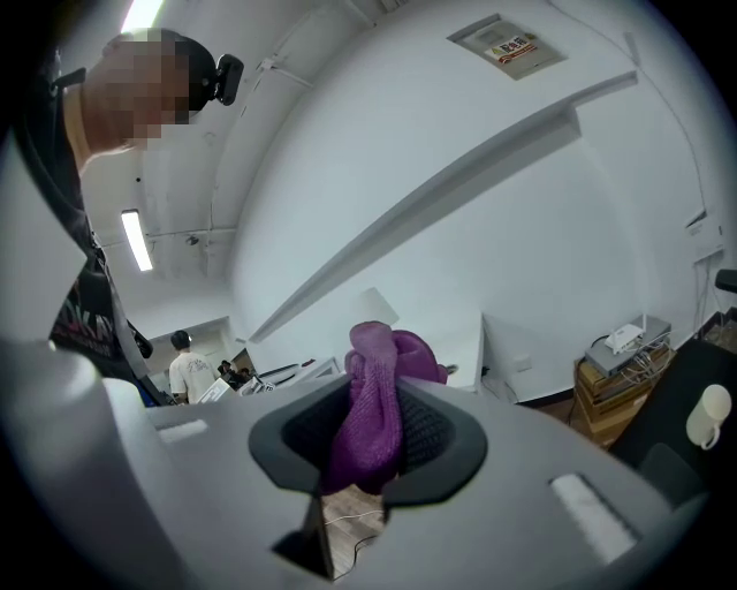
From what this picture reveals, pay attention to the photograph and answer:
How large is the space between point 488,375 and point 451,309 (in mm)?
452

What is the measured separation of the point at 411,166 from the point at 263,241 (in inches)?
68.44

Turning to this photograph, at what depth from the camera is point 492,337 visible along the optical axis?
2.667 ft

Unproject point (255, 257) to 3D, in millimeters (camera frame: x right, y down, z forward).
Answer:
(-1470, -409, 1932)

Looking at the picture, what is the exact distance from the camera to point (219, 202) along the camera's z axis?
1694mm

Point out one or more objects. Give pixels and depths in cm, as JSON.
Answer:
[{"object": "purple cloth", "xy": [386, 355], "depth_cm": 10.5}]

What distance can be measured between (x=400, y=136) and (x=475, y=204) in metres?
0.530

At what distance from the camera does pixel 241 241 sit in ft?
7.099

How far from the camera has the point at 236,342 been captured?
9.927ft

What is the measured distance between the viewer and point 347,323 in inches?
56.02

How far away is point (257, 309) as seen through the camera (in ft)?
7.192

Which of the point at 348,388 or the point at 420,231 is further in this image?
the point at 420,231

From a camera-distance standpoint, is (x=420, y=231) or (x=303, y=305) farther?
(x=303, y=305)

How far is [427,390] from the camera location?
0.278 ft

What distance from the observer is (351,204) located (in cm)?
100.0

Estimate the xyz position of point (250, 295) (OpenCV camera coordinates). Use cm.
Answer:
(-177.9, 8.2, 224.8)

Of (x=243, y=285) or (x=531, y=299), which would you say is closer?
(x=531, y=299)

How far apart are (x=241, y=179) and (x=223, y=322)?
2.884 m
